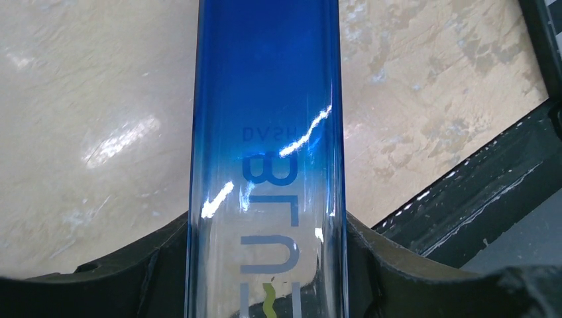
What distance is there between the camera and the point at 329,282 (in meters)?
0.101

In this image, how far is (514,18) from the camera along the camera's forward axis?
332 millimetres

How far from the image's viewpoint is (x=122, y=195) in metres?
0.252

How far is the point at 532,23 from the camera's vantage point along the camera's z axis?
0.327 m

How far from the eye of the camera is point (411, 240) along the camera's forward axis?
0.329 meters

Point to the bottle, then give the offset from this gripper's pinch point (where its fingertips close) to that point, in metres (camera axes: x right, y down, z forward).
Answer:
(266, 119), offset (0.001, -0.040, -0.040)

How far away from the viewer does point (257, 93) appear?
0.110 m

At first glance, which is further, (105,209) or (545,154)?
(545,154)

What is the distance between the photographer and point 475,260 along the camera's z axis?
0.352 meters

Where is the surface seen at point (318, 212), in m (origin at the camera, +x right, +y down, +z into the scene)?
(0.012, 0.019, 0.104)

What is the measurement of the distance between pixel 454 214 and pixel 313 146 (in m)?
0.308

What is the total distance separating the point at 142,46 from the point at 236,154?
196 mm

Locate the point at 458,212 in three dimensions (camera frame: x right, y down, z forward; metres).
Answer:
(0.208, 0.061, 0.340)

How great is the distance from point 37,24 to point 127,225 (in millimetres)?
177

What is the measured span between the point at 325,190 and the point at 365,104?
21.7 centimetres

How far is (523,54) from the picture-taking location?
1.120ft

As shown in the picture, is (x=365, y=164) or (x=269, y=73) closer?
(x=269, y=73)

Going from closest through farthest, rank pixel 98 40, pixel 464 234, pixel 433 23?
pixel 98 40 → pixel 433 23 → pixel 464 234
